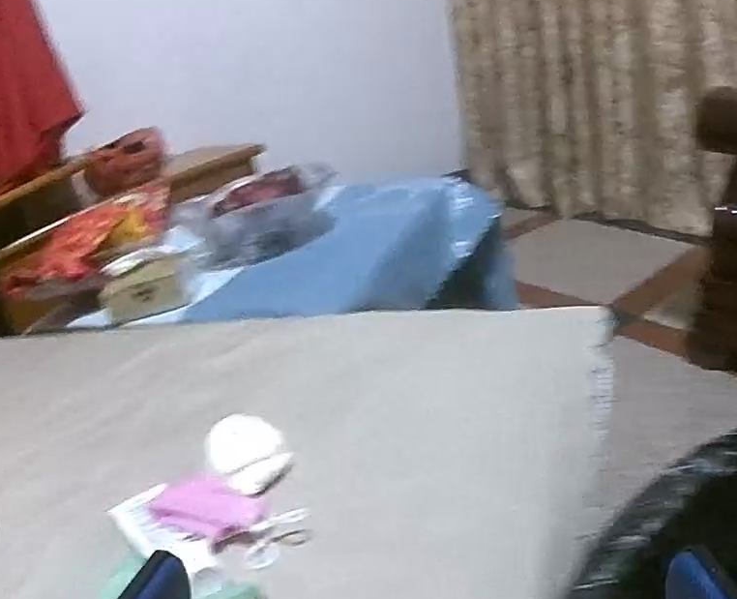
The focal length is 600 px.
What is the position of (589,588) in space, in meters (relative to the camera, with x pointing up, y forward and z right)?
(-0.127, 0.229, 0.097)

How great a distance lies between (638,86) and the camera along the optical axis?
1934mm

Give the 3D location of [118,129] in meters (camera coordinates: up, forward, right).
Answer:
(0.582, 1.805, -0.832)

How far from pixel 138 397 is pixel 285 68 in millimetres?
1842

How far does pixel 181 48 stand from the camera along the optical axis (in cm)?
186.2

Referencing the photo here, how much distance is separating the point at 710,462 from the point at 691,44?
1976 mm

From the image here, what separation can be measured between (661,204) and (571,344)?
1.84 meters

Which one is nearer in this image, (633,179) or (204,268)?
(204,268)

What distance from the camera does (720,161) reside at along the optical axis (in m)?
1.79

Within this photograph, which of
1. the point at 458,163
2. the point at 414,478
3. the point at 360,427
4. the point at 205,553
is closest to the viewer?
the point at 205,553

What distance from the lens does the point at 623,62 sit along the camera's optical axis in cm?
194.1

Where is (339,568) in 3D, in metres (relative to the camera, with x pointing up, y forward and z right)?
(-0.149, 0.309, -0.018)

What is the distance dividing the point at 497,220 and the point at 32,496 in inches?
35.75

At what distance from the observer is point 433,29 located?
2463mm

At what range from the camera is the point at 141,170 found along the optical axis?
151.9 cm

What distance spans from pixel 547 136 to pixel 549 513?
7.424 feet

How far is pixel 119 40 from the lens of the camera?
1.72 meters

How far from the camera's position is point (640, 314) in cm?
150.0

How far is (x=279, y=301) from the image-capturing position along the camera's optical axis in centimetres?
69.9

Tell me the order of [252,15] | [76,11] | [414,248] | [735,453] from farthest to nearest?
1. [252,15]
2. [76,11]
3. [414,248]
4. [735,453]

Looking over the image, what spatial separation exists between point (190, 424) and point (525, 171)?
2.27 m

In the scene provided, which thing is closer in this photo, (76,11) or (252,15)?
(76,11)
